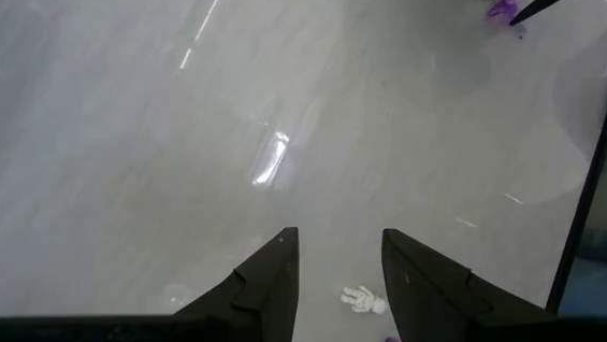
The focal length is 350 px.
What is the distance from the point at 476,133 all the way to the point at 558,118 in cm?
9.5

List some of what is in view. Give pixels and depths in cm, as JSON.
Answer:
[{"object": "white trinket", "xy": [364, 301], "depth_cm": 25.8}]

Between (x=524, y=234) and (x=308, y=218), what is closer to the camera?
(x=308, y=218)

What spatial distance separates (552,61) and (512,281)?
20.2 cm

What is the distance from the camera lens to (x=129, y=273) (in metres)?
0.217

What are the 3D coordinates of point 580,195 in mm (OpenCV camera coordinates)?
(264, 23, 323)

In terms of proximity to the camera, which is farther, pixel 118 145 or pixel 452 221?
pixel 452 221

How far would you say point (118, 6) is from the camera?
219 mm

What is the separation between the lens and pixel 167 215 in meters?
0.224

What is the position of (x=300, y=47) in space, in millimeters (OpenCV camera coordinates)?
(-2, -87, 250)

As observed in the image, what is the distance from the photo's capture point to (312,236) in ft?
0.819

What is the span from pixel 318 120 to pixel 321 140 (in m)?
0.014

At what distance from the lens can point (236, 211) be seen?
0.773 ft

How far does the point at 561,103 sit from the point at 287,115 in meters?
0.261

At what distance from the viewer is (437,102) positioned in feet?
0.919

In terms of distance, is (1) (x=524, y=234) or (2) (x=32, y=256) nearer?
(2) (x=32, y=256)

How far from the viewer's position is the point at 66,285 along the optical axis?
0.208m

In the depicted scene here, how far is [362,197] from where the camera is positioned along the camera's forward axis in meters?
0.261
